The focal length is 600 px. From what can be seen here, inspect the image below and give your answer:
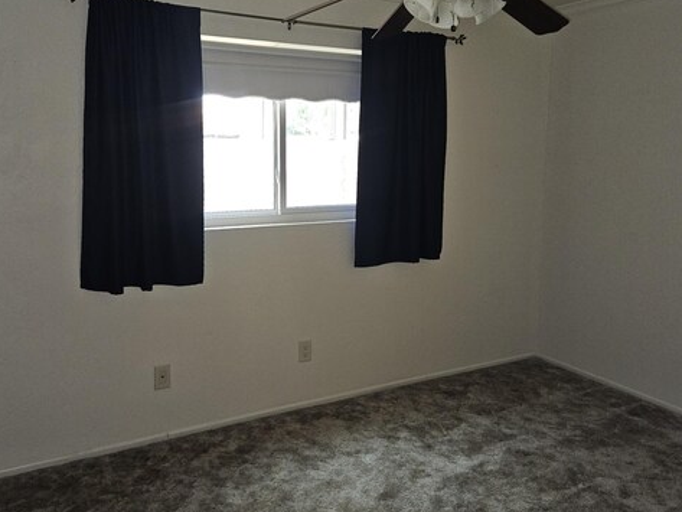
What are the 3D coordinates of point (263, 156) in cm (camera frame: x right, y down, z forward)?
(-41, -53, 311)

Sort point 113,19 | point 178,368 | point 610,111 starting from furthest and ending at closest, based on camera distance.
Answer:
point 610,111 > point 178,368 > point 113,19

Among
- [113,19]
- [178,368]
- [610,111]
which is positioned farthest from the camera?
[610,111]

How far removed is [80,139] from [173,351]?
42.2 inches

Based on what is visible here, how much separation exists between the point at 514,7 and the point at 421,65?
1.41 meters

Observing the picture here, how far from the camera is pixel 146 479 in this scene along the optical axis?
258 centimetres

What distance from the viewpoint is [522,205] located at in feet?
12.8

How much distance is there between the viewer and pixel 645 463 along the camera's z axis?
2.78m

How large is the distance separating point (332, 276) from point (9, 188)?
5.29ft

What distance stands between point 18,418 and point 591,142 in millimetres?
3386

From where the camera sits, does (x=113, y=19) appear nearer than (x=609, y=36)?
Yes

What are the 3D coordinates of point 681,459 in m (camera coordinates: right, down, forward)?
(1.57, 0.94, 2.82)

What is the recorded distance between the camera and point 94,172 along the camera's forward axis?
249cm

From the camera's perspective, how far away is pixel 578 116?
367cm

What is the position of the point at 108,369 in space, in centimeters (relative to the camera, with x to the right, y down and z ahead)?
(-106, 52, 276)

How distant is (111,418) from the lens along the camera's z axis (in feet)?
9.18

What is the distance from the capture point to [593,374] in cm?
376

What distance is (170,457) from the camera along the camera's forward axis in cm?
276

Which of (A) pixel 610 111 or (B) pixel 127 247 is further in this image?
(A) pixel 610 111

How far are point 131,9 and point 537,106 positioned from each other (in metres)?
2.56

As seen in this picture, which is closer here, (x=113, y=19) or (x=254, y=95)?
(x=113, y=19)

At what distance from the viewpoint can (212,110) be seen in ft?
9.62

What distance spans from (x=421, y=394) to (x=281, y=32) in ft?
7.00
